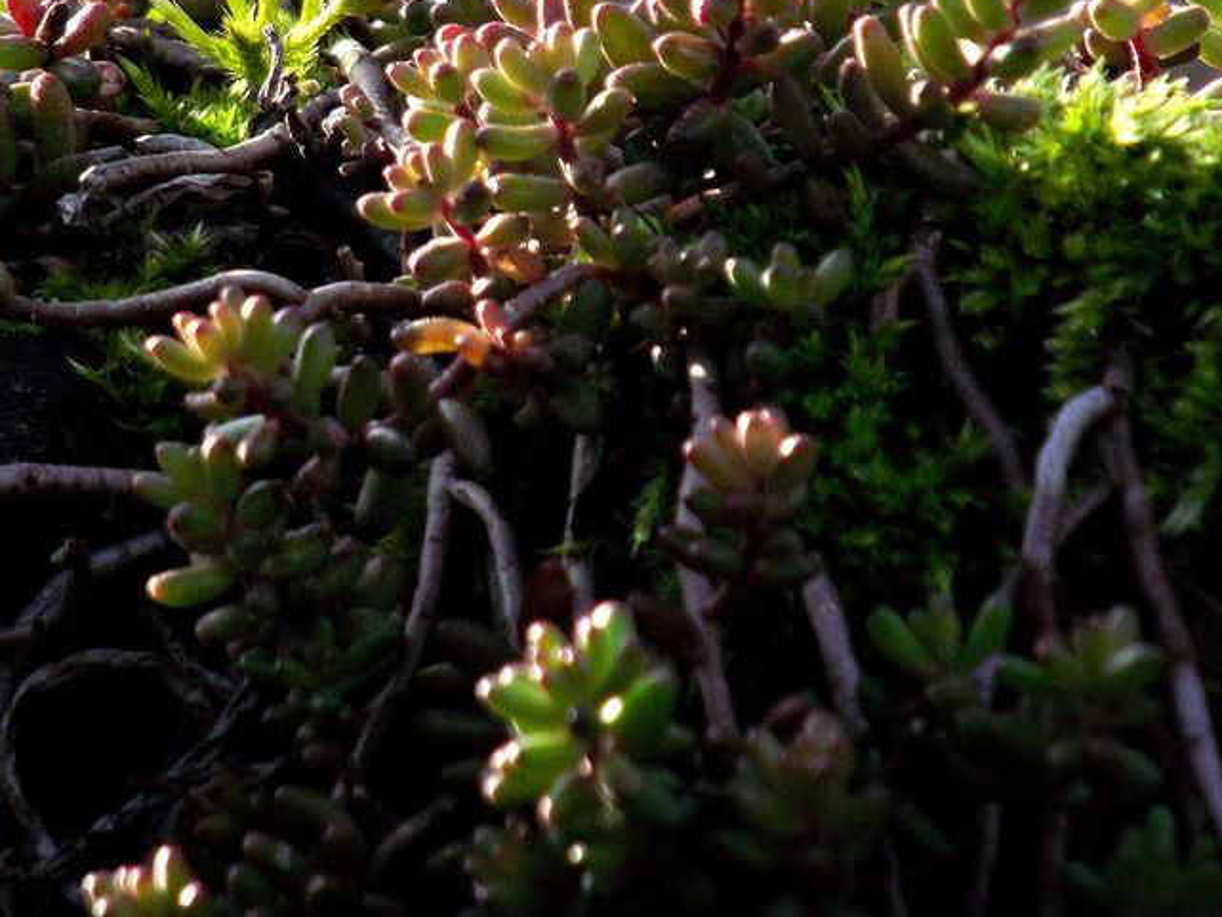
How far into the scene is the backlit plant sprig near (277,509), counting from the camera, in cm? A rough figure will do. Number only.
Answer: 24
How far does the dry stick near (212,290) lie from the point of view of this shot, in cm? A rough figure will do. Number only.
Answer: 28
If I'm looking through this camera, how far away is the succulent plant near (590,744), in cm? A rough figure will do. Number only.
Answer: 22
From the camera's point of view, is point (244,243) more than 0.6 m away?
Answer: no
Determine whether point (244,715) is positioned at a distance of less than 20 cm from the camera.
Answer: no
